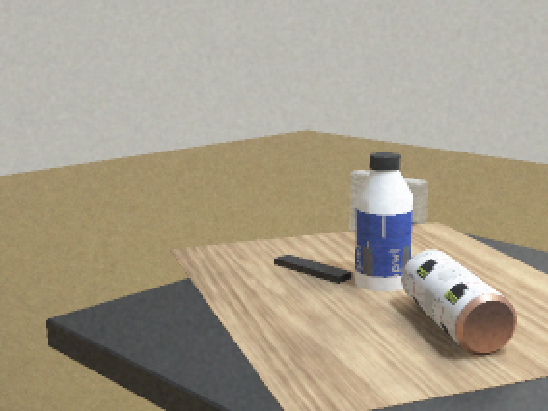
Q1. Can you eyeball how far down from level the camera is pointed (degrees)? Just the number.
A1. 14

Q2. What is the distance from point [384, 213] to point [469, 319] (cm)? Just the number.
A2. 18

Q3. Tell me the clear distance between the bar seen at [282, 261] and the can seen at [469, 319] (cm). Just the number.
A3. 8

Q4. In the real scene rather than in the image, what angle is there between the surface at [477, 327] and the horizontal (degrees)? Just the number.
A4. 90

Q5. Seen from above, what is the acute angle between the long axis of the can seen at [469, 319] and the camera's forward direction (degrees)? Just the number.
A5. 11

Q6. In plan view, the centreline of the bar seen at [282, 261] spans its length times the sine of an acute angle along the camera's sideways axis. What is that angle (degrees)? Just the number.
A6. 44

